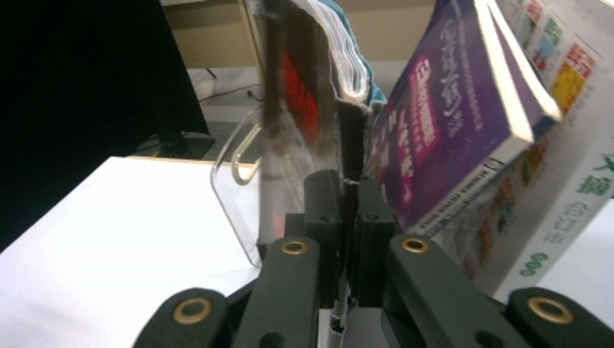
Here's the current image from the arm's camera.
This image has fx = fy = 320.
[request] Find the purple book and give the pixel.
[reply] (440,118)
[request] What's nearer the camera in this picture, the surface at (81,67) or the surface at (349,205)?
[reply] the surface at (349,205)
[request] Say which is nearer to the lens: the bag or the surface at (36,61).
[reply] not in the image
